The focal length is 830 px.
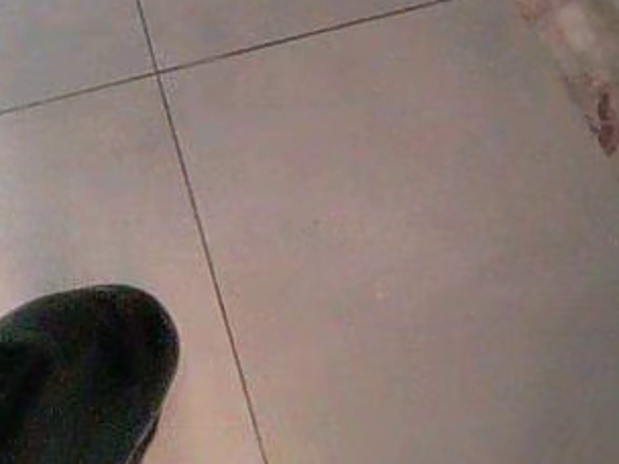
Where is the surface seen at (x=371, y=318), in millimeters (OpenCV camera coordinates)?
(51, 71, 664)

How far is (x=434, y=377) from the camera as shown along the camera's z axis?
0.67 meters

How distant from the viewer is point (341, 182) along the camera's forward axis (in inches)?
26.23

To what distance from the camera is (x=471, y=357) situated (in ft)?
2.20

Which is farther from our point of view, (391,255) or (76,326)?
(391,255)

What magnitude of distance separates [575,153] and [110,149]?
38.5cm

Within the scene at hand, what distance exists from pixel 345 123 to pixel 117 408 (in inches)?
23.11

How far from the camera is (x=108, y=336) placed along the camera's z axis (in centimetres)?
9.0

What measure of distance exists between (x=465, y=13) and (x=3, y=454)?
2.182 feet

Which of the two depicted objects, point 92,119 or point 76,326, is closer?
point 76,326

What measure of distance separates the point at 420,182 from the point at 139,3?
0.27 m

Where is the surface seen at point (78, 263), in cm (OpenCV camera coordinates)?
(-18.1, 2.6, 64.8)

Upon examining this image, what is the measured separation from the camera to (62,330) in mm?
82

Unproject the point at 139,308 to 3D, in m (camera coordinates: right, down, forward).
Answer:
(-0.021, 0.009, 0.101)

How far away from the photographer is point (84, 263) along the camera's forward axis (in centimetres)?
64.8

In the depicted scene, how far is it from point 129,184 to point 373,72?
218mm

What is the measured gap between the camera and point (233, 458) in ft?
2.14

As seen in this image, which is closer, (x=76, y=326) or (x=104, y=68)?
(x=76, y=326)

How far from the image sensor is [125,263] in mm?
650

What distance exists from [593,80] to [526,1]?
8.9 cm

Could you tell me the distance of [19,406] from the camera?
0.230 feet
